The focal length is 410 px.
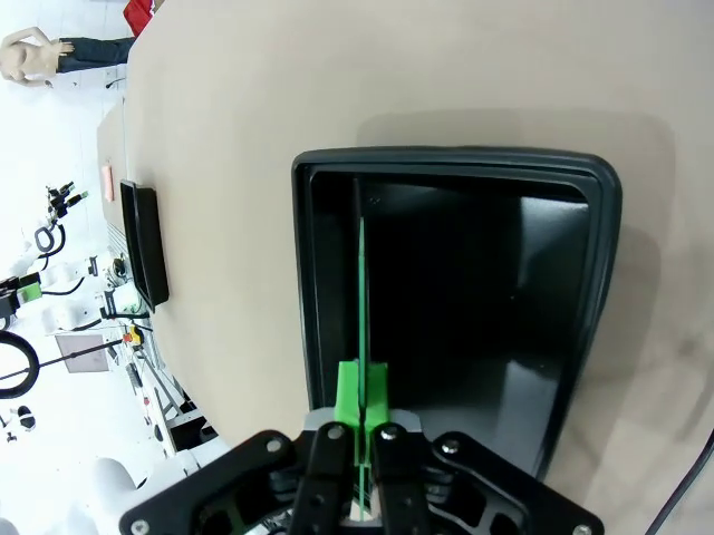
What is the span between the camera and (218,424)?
1.652 feet

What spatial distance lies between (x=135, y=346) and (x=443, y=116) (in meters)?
2.129

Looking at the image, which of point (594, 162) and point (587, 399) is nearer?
point (594, 162)

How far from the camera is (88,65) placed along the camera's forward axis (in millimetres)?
1997

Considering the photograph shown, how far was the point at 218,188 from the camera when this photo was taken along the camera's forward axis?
319 mm

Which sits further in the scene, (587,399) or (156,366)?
(156,366)

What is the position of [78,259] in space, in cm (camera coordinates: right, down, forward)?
(-210.6, -13.2, 248.2)

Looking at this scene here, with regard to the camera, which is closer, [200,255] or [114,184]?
[200,255]

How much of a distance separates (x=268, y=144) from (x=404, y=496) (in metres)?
0.226

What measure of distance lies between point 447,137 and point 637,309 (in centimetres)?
9.5

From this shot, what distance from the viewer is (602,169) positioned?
8.4 centimetres

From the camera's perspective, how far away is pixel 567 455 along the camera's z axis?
138mm

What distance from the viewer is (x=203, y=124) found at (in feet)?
1.054

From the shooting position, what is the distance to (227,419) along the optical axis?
0.462 m

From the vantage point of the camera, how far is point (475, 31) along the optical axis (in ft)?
0.417

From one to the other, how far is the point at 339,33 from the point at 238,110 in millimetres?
120

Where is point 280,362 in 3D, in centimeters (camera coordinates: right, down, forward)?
(-6.2, 6.6, 30.0)

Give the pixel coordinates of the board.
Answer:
(362,292)
